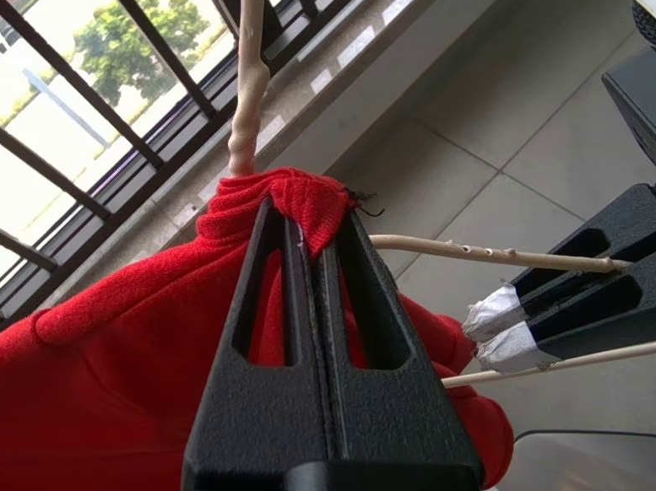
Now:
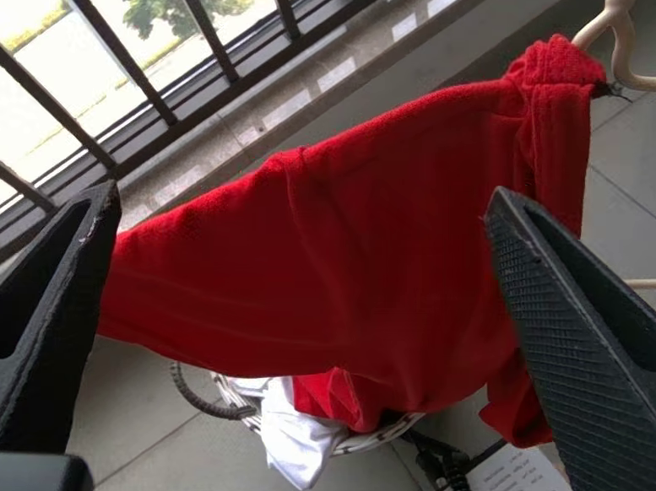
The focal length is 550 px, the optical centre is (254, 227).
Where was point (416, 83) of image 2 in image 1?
[341, 133]
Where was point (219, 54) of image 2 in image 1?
[138, 145]
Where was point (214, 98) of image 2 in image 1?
[144, 186]
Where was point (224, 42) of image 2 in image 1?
[145, 131]
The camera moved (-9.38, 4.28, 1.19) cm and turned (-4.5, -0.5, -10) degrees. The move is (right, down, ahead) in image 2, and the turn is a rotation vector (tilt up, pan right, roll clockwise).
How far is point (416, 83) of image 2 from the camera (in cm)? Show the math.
Same point in image 1: (341, 133)
Lens distortion: small
Without the rotation = (341, 133) rotated by (4.5, 0.5, 10) degrees = (366, 105)
Shift in x = 366 - 416 = -50 px
Pixels from centre = 366 - 254 = 112 px
Depth = (focal length * move right - pixels from centre * move ahead) / shift = (550 * (-9.38) - 112 * 1.19) / (-50) = (-5159 - 133.28) / (-50) = -5292.28 / (-50) = 105.8 cm
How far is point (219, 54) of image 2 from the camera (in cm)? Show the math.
Same point in image 1: (138, 145)
Lens distortion: small
Without the rotation = (138, 145) rotated by (4.5, 0.5, 10) degrees = (161, 82)
Shift in x = 161 - 219 = -58 px
Pixels from centre = 161 - 254 = -93 px
Depth = (focal length * move right - pixels from centre * move ahead) / shift = (550 * (-9.38) - (-93) * 1.19) / (-58) = (-5159 - (-110.67)) / (-58) = -5048.33 / (-58) = 87.0 cm
